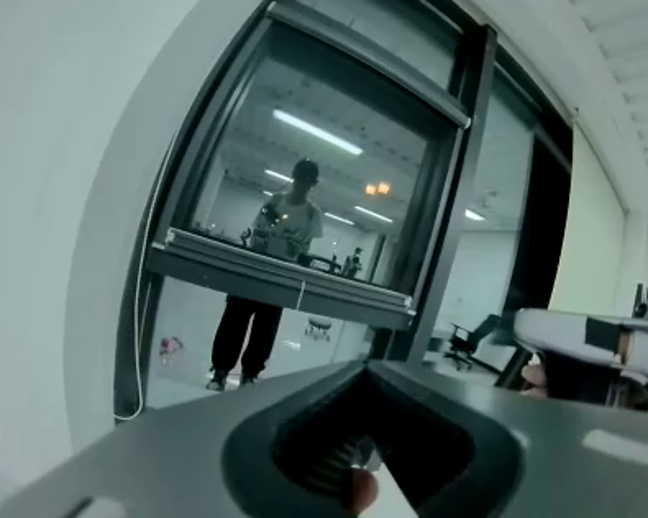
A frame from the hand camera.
Query: does the spot at pixel (578, 164) sit closer to the lens than the spot at pixel (153, 171) does
Return a boolean.
Result: False
Query: Of the spot at pixel (522, 171) and the spot at pixel (317, 125), which one is farther from the camera?
Result: spot at pixel (522, 171)
Query: Point to a horizontal rail, then give the depth in cm.
Result: (287, 264), 64 cm
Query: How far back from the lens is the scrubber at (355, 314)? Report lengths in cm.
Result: No scrubber visible.
